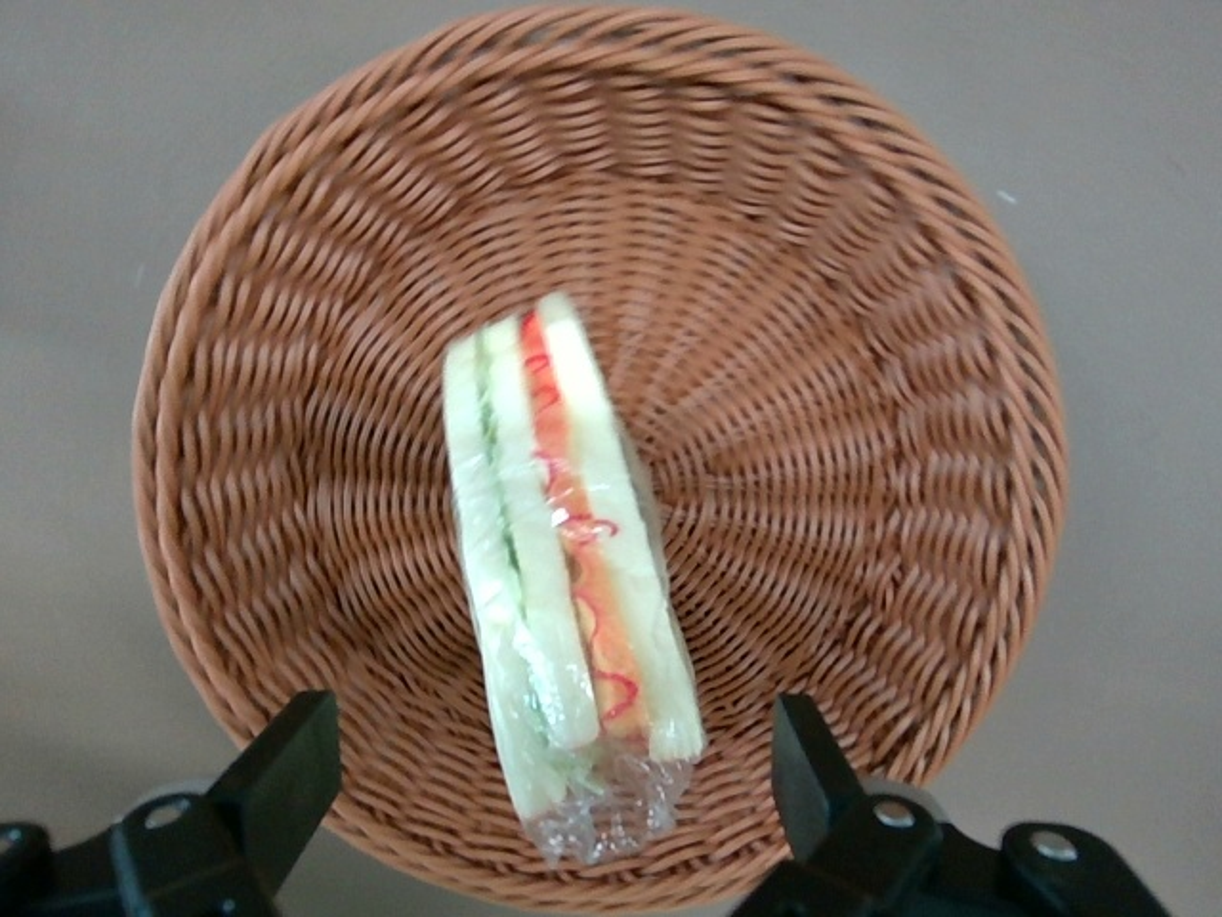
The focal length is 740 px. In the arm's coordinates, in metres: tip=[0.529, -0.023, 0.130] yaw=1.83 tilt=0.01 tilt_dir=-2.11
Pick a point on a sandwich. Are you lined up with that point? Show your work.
Sandwich: at (566, 574)
Spot straight below the gripper: (566, 670)
Error right in the image ≈ 0.000 m
Error up in the image ≈ 0.020 m
Image right, in the arm's axes = (cos(yaw), sin(yaw)) = (cos(1.83), sin(1.83)) = (-0.256, 0.967)
Image up, in the arm's axes = (-sin(yaw), cos(yaw)) = (-0.967, -0.256)
Move = error right × image right + error up × image up = 0.000 × (-0.256, 0.967) + 0.020 × (-0.967, -0.256) = (-0.019, -0.005) m
New position = tip + move = (0.529, -0.023) + (-0.019, -0.005) = (0.510, -0.028) m
Distance to move = √((-0.019)² + (-0.005)²) = 0.01965 m
Lined up (within 0.02 m)? 0.01965 < 0.02, so yes
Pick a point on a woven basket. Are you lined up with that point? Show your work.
Woven basket: at (860, 381)
Spot straight below the gripper: (566, 670)
Error right in the image ≈ 0.100 m
Error up in the image ≈ 0.066 m
Image right, in the arm's axes = (cos(yaw), sin(yaw)) = (cos(1.83), sin(1.83)) = (-0.256, 0.967)
Image up, in the arm's axes = (-sin(yaw), cos(yaw)) = (-0.967, -0.256)
Move = error right × image right + error up × image up = 0.100 × (-0.256, 0.967) + 0.066 × (-0.967, -0.256) = (-0.089, 0.080) m
New position = tip + move = (0.529, -0.023) + (-0.089, 0.080) = (0.440, 0.057) m
Distance to move = √((-0.089)² + 0.080²) = 0.120 m
Lined up (within 0.02 m)? 0.120 ≥ 0.02, so no
